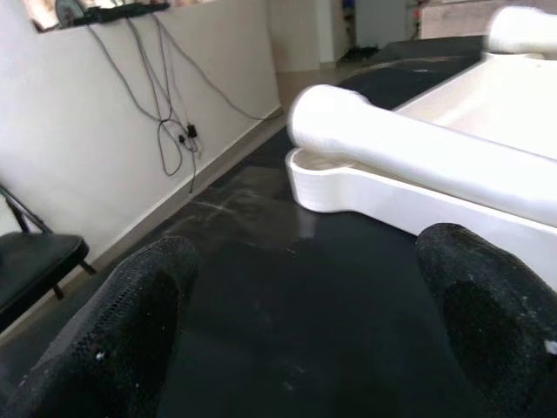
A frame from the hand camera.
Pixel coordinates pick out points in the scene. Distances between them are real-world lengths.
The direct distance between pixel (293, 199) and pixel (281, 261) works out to 7.8 cm.
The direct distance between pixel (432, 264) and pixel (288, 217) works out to 18.6 cm.
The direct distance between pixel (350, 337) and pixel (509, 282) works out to 11.7 cm.
